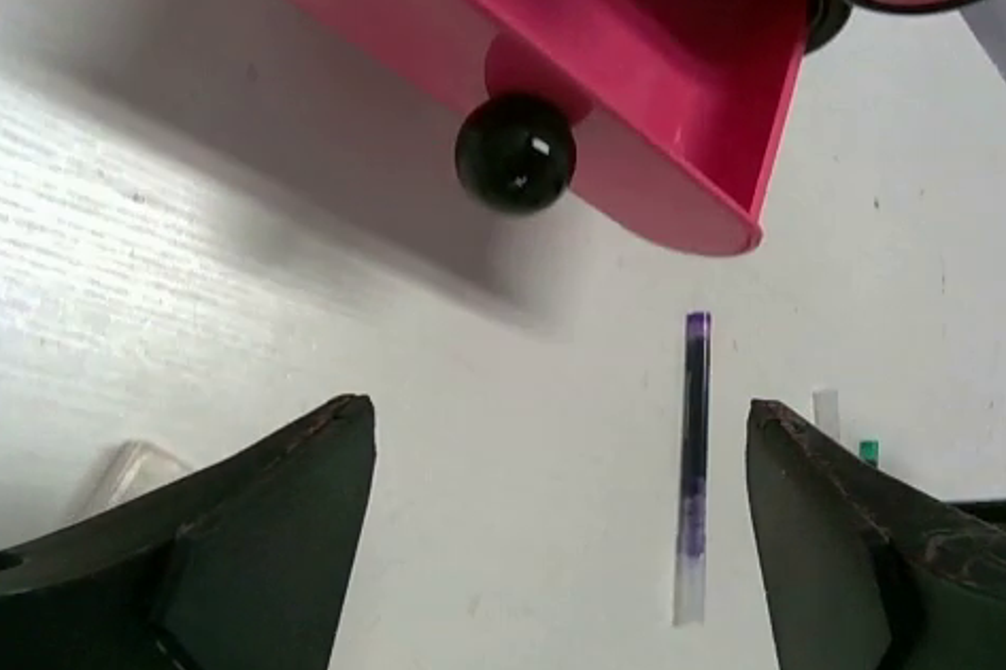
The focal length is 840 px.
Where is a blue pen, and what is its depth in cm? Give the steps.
Pixel: (690, 579)
Edge pixels: (689, 622), (695, 314)
Apparent size = sqrt((695 - 689)^2 + (622 - 314)^2) = 308 px
True size: about 14.1 cm
Distance from the camera = focal length * true size / apparent size = 840 * 14.1 / 308 = 38.5 cm
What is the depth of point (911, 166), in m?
0.581
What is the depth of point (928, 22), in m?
0.621
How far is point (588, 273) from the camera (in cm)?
34.7
